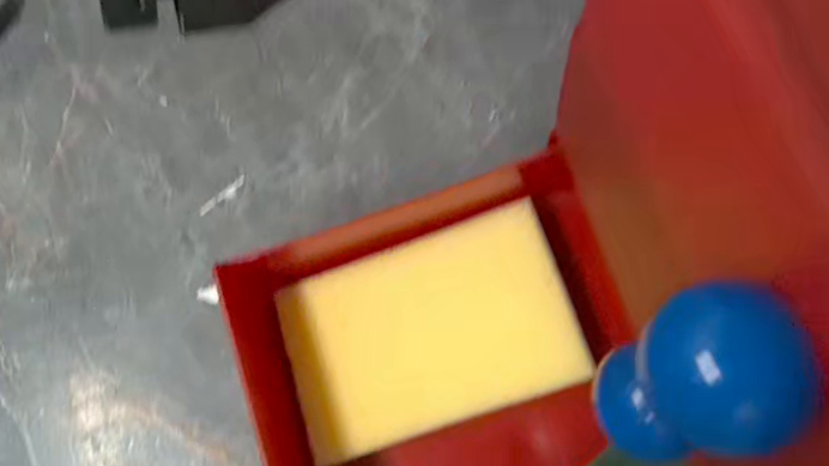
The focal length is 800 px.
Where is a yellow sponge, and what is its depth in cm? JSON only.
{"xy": [433, 334], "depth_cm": 33.1}
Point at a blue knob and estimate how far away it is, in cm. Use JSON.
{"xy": [727, 364], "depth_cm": 14.5}
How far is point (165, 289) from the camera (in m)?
0.376
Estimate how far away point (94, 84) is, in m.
0.418
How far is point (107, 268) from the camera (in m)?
0.384
